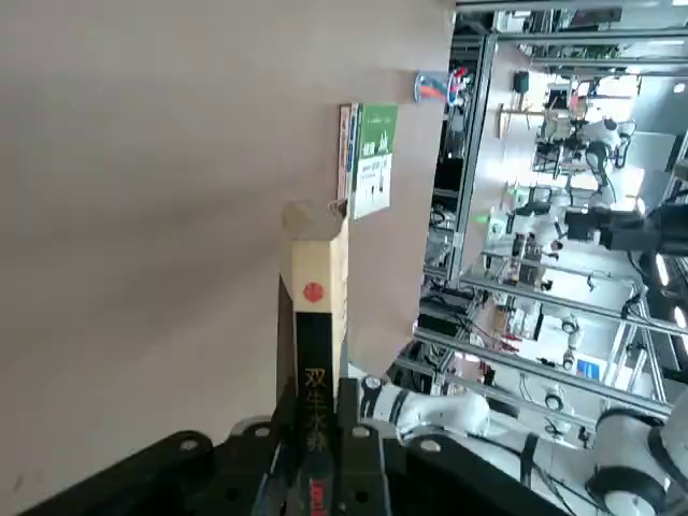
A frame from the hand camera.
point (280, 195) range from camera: 73 cm.
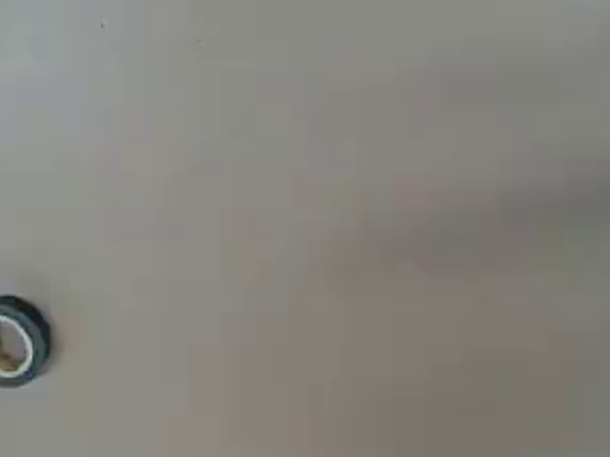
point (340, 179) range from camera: 51 cm.
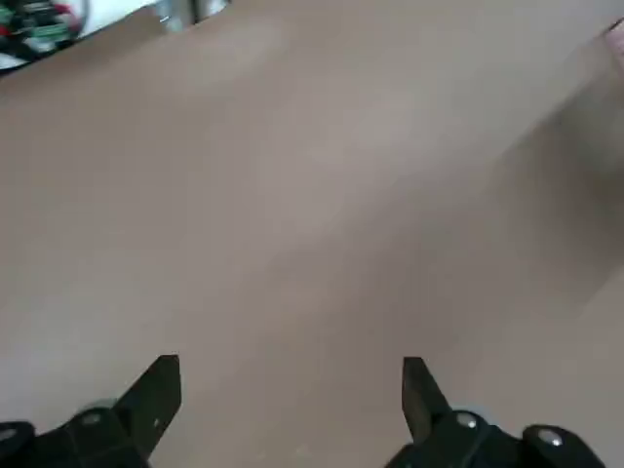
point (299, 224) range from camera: 44 cm.
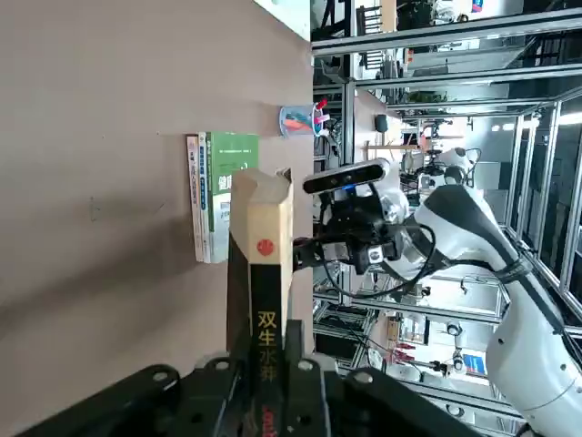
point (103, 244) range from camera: 47 cm.
